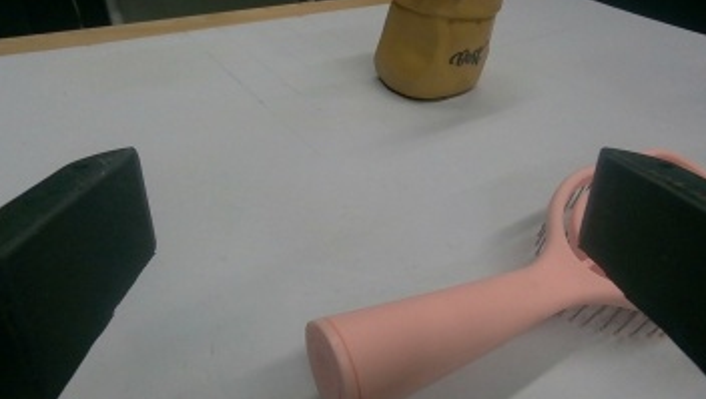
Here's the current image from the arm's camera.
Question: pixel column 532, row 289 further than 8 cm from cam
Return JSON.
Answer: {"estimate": true}

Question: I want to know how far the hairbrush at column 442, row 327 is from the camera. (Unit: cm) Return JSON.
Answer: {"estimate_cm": 13.2}

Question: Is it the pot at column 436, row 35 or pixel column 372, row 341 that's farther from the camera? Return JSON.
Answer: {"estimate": "pot at column 436, row 35"}

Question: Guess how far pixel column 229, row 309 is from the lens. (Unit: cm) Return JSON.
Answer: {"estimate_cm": 16.7}

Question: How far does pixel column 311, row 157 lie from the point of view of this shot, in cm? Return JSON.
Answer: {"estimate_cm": 25.1}

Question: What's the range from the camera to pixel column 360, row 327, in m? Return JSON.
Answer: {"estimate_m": 0.123}

